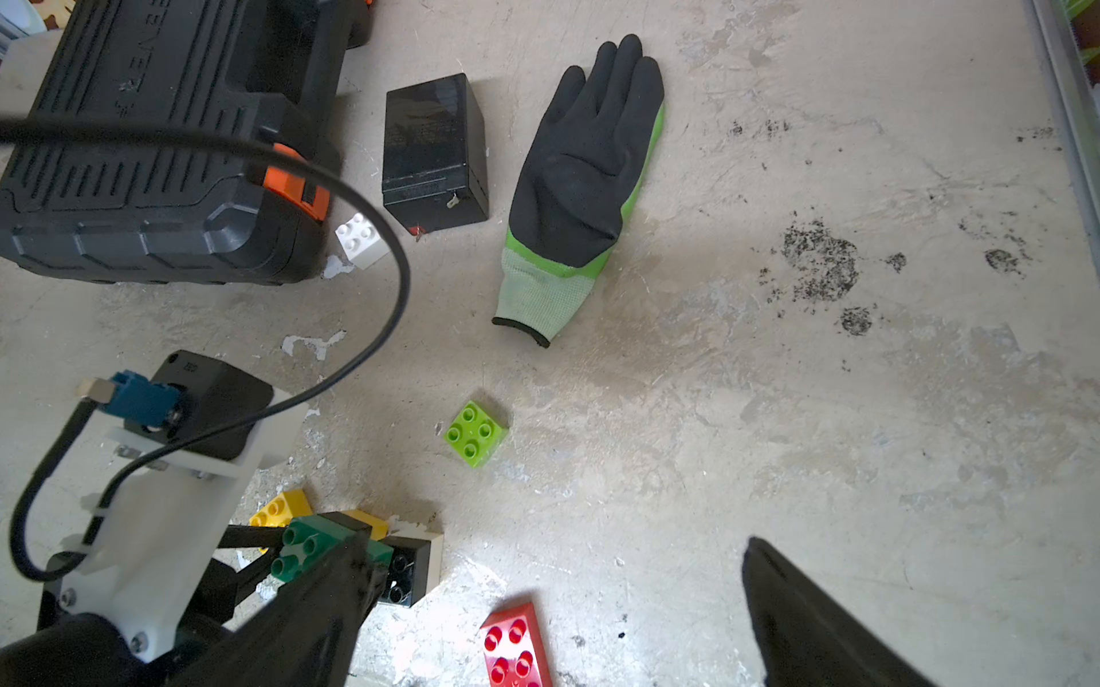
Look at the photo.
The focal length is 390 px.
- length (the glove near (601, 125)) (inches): 9.6
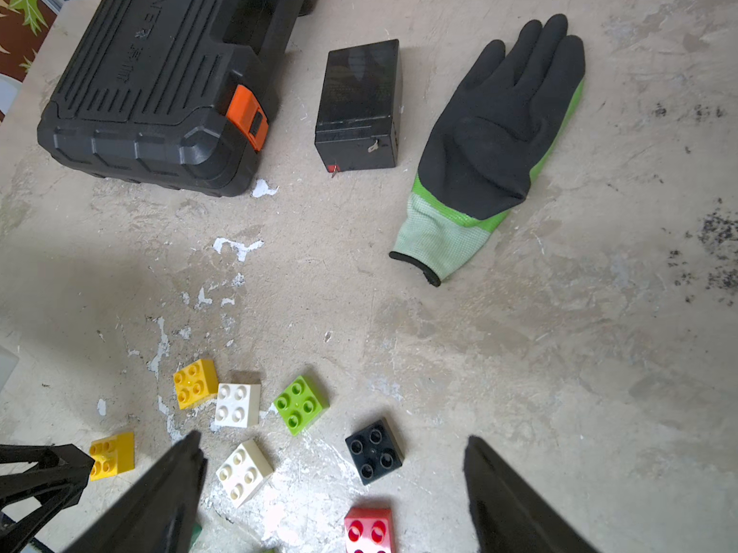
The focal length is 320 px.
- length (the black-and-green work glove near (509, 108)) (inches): 9.6
